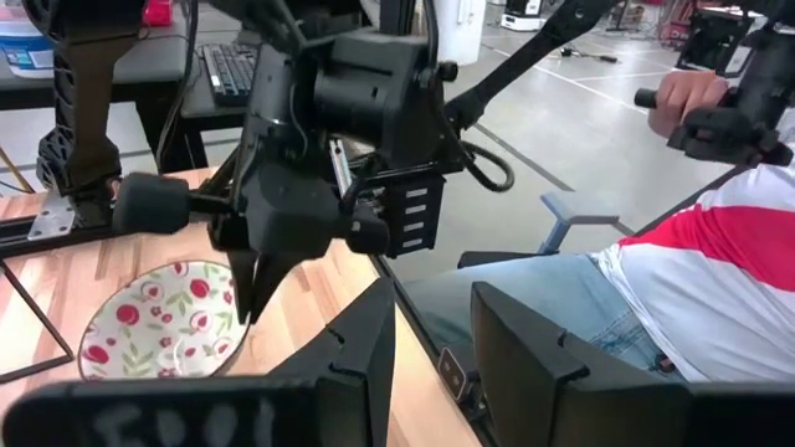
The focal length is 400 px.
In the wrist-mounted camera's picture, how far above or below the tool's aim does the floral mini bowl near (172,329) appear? Down by 14.2 centimeters
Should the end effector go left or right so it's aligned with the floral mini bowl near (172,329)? Left
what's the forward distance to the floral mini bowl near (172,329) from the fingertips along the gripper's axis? About 19.1 centimeters
